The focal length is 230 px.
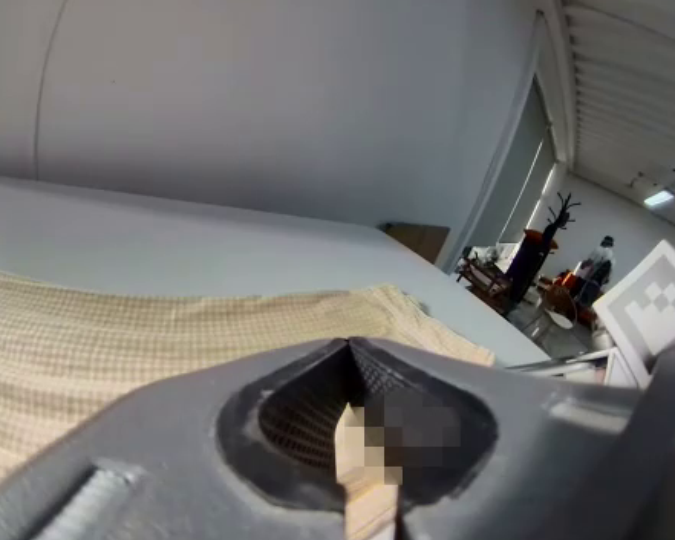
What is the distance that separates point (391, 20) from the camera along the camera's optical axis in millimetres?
421

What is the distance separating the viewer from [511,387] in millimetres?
58

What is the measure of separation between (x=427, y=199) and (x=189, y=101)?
976mm

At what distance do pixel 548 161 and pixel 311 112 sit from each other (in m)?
4.224

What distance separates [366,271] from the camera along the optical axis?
1.307 ft

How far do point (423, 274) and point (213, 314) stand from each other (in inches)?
15.10

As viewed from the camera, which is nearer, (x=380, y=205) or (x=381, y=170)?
(x=381, y=170)

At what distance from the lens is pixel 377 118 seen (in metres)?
0.608

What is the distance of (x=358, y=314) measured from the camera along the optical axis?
278mm

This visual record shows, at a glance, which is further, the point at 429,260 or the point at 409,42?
the point at 429,260

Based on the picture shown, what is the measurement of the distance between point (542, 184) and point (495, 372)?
466.1 centimetres

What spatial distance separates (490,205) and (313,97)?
208.5 cm

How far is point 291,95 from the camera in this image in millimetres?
452

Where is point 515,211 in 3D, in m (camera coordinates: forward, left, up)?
(2.535, -2.373, 0.697)

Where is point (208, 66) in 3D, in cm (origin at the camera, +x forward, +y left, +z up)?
(32.9, 27.6, 40.6)

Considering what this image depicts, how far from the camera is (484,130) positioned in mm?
967

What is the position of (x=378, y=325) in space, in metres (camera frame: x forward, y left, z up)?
(0.274, -0.048, -0.066)

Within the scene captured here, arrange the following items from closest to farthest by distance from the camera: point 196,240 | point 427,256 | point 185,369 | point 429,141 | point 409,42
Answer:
1. point 185,369
2. point 196,240
3. point 409,42
4. point 429,141
5. point 427,256

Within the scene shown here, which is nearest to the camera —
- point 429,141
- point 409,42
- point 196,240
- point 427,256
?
point 196,240

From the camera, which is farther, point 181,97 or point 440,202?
point 440,202

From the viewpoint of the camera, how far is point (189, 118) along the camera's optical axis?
374 millimetres

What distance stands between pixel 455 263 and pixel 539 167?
256.7cm

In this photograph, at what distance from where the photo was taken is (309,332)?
235mm
